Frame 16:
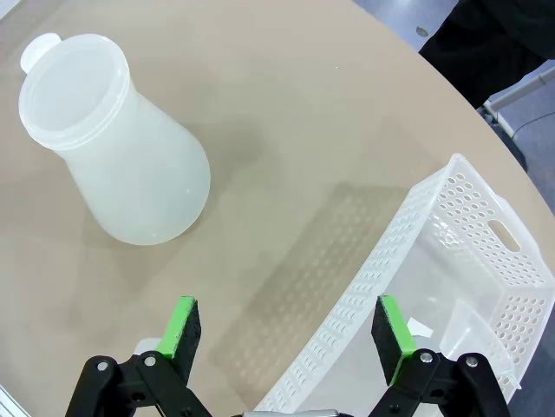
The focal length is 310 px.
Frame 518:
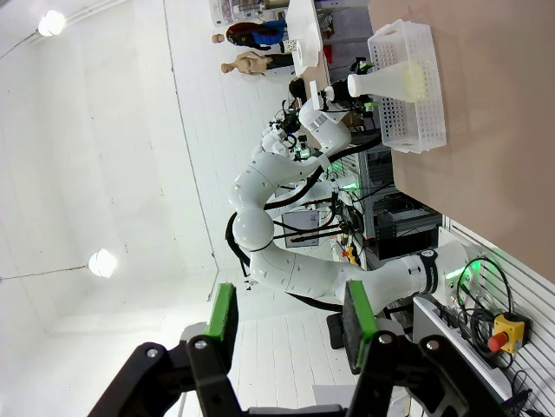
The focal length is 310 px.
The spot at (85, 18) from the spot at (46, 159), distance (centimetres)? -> About 226.9 cm apart.
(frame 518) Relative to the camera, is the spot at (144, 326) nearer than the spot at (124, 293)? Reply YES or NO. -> YES
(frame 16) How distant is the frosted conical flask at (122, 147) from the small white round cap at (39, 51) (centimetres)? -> Best guess: 27.1 cm.
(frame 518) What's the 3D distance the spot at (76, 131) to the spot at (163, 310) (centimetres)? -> Best guess: 298.5 cm.
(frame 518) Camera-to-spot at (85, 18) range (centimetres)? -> 331.9 cm.
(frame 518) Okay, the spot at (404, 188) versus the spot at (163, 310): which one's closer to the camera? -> The spot at (404, 188) is nearer.
